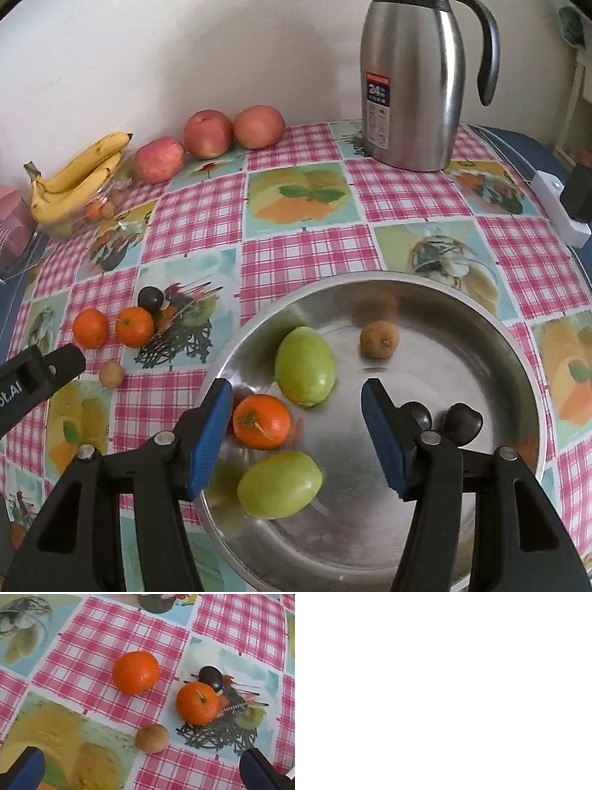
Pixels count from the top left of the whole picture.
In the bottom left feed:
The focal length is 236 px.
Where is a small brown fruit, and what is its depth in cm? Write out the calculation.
Position in the image: (152, 737)
Edge pixels: (134, 743), (169, 735)
Size in pixels = √((169 - 134)² + (743 - 735)²) = 36 px
Real size ≈ 2.9 cm
Distance from the camera = focal length · real size / size in pixels = 236 · 2.9 / 36 = 19.0 cm
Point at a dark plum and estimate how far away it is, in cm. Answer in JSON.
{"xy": [212, 677], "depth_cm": 21.2}
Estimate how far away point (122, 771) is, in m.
0.184
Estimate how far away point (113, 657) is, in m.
0.230
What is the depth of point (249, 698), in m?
0.225
